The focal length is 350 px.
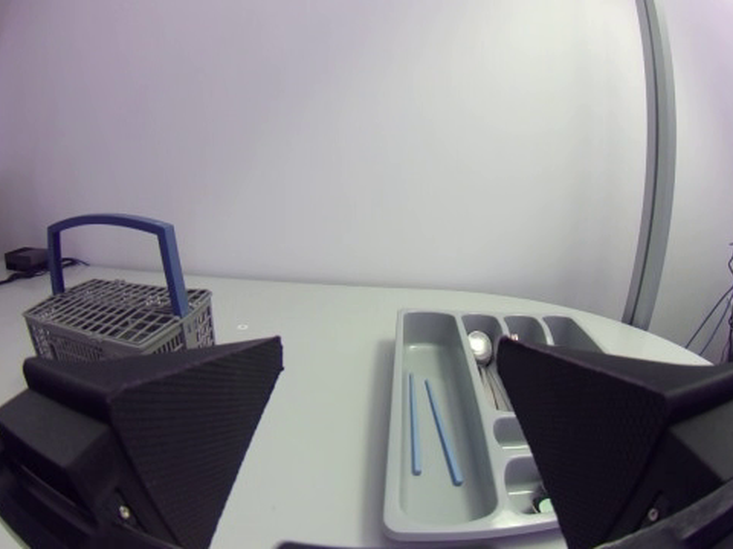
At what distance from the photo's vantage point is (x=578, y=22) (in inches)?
23.37

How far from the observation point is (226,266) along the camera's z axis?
830 mm

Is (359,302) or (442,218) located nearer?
(359,302)

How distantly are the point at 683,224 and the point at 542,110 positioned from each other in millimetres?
590

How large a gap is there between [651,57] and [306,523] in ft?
3.000

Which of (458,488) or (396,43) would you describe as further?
(396,43)

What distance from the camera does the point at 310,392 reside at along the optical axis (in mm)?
397

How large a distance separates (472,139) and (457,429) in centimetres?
62.2

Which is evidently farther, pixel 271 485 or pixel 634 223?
pixel 634 223

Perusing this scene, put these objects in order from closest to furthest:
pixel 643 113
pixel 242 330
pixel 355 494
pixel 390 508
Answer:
1. pixel 390 508
2. pixel 355 494
3. pixel 242 330
4. pixel 643 113

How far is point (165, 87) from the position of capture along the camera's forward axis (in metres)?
0.704

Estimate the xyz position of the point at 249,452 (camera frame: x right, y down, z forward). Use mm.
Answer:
(-114, 171, 290)

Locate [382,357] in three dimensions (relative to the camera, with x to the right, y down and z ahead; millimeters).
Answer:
(22, 119, 486)

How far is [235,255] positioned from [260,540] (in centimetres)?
71.4

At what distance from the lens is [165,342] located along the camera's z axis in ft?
0.921

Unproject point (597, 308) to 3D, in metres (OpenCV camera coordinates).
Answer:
(0.637, 0.104, 0.808)

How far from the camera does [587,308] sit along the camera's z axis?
809mm

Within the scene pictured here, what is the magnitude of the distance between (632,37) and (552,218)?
2.056 ft

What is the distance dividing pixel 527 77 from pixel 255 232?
2.469 ft

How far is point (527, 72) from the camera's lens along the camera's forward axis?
0.656 metres

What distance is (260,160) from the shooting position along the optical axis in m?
0.753

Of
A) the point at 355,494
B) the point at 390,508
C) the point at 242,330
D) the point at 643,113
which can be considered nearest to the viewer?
the point at 390,508

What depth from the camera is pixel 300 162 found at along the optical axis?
75.0 cm
